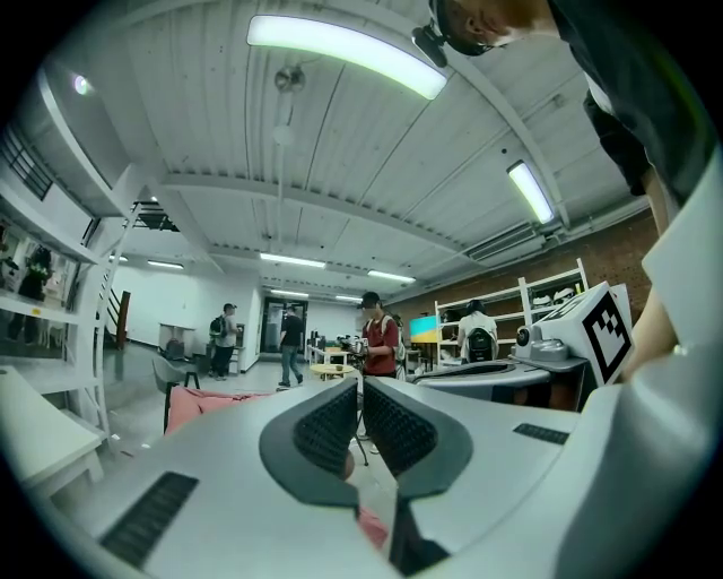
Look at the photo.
Compute the norm of the vector from the surface at (341, 271) to the surface at (217, 288). In meters, please.
=> 3.60
The surface at (501, 267) from the surface at (286, 205), distance? In meters, please.
=> 4.53
Which is at less depth: the surface at (341, 271) or the surface at (269, 235)?
=> surface at (269, 235)
From the camera, how far is the surface at (294, 238)? In meters, please.
=> 3.16
Along the viewing direction, how far away is the surface at (286, 205)? In meters, please.
=> 2.30
